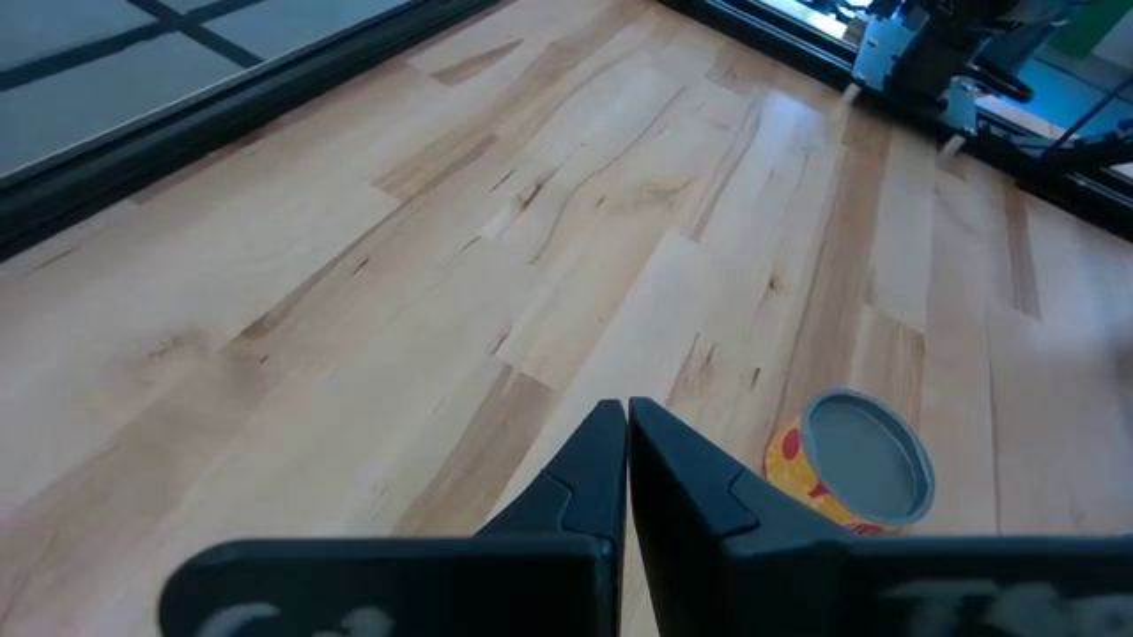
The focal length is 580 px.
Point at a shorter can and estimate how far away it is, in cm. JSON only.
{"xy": [847, 462], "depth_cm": 25.2}
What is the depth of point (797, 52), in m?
0.563
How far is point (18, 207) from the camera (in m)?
0.238
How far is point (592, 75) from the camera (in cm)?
45.6
